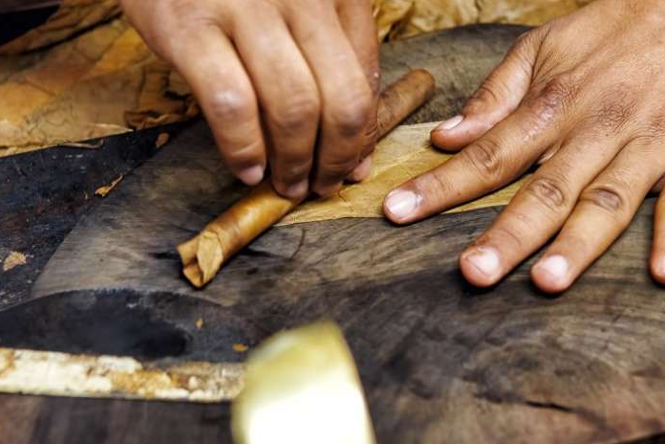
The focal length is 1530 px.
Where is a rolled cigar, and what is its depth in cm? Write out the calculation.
Position in the image: (278, 206)
Edges: (183, 270), (431, 77)
Span in the image = √((431 - 183)² + (270 - 77)²) = 314 px
True span ≈ 13.0 cm
Depth = focal length × true span / span in the image = 1530 × 13.0 / 314 = 63.3 cm
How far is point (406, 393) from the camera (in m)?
0.572
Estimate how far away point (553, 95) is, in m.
0.684
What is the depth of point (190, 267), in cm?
61.9
